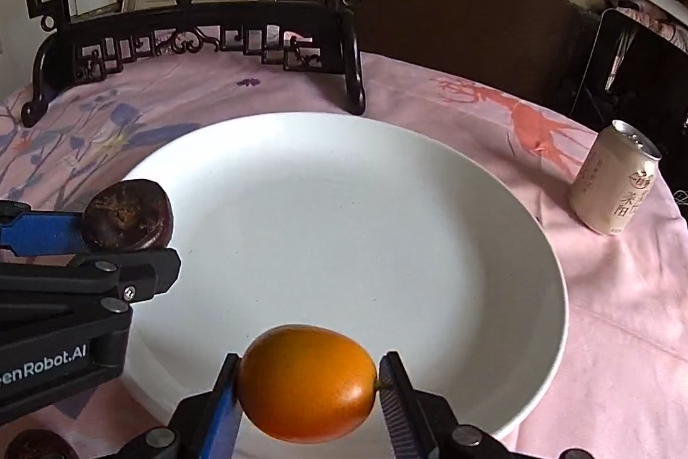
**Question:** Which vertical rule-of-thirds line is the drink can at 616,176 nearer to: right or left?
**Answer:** right

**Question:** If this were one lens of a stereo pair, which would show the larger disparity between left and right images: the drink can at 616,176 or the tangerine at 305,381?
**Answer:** the tangerine

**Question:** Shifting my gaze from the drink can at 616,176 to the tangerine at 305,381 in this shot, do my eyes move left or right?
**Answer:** left

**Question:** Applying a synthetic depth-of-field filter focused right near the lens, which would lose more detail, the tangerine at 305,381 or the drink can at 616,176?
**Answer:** the drink can

